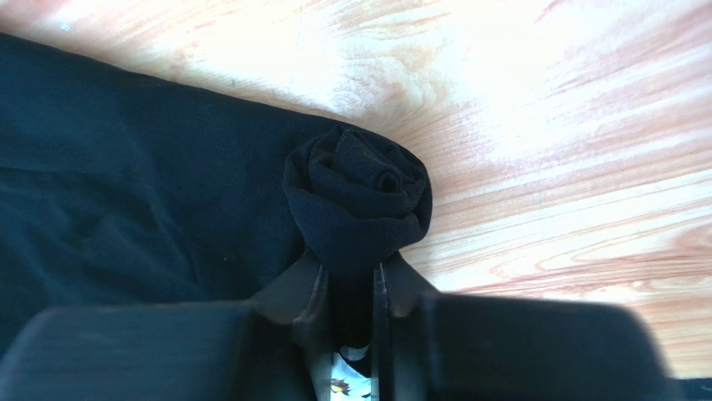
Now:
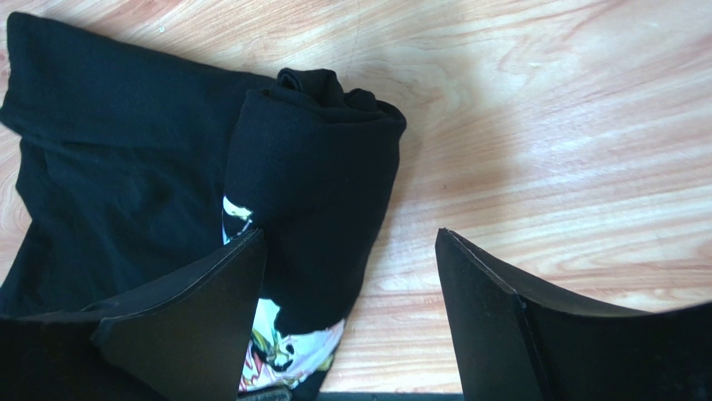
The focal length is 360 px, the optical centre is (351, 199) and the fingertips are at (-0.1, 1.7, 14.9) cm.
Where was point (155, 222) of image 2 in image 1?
[91, 245]
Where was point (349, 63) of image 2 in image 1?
[294, 59]
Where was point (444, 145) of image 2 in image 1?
[410, 146]
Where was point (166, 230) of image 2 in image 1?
[106, 253]
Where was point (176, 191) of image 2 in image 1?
[110, 215]
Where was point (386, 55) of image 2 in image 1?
[336, 48]
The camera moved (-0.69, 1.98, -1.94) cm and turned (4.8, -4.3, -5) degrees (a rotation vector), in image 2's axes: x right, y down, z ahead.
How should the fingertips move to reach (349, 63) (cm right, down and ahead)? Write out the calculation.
Same point in image 1: (294, 59)
Lens distortion: small
Corrected for the turn = (294, 59) rotated by (-4.8, 4.3, 5) degrees = (333, 91)
Parallax in y = 91 − 63 = 28 px
Pixels from centre = 91 − 199 = -108 px
Depth = (focal length × move down − pixels from centre × move ahead) ÷ parallax = (360 × 1.98 − (-108) × (-1.94)) ÷ 28 = (712.8 − 209.52) ÷ 28 = 503.28 ÷ 28 = 18.0 cm
Right of the camera = (x − centre x) × depth ÷ focal length = (349 − 351) × 18.0 ÷ 360 = -0.1 cm
Down from the camera = (y − centre y) × depth ÷ focal length = (63 − 199) × 18.0 ÷ 360 = -6.8 cm
Offset = (right, down, depth) − fingertips = (-0.1, -6.8, 18.0) − (-0.1, 1.7, 14.9) = (0.0, -8.5, 3.1) cm
Between the fingers? no
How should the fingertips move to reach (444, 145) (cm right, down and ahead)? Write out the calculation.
Same point in image 1: (410, 146)
Lens distortion: small
Corrected for the turn = (410, 146) rotated by (-4.8, 4.3, 5) degrees = (441, 182)
Parallax in y = 182 − 145 = 37 px
Pixels from centre = 182 − 199 = -17 px
Depth = (focal length × move down − pixels from centre × move ahead) ÷ parallax = (360 × 1.98 − (-17) × (-1.94)) ÷ 37 = (712.8 − 32.98) ÷ 37 = 679.82 ÷ 37 = 18.4 cm
Right of the camera = (x − centre x) × depth ÷ focal length = (444 − 351) × 18.4 ÷ 360 = 4.8 cm
Down from the camera = (y − centre y) × depth ÷ focal length = (145 − 199) × 18.4 ÷ 360 = -2.8 cm
Offset = (right, down, depth) − fingertips = (4.8, -2.8, 18.4) − (-0.1, 1.7, 14.9) = (4.9, -4.5, 3.5) cm
Between the fingers? no
